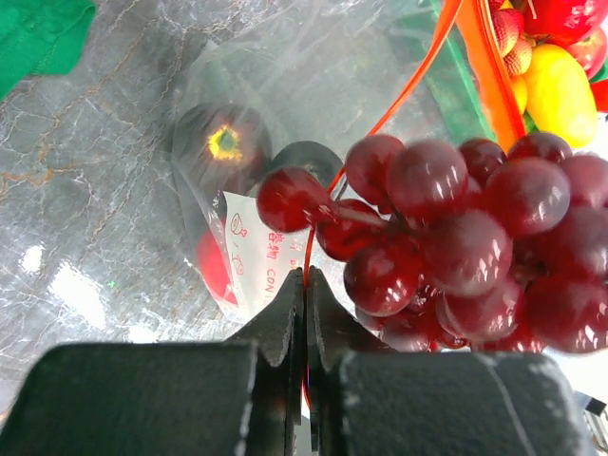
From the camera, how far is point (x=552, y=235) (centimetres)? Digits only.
11.0

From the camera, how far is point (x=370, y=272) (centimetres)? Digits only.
10.0

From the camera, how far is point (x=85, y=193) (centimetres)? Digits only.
28.3

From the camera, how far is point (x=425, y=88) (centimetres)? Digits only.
41.4

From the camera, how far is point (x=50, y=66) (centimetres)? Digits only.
25.1

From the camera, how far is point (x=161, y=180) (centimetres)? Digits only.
30.7

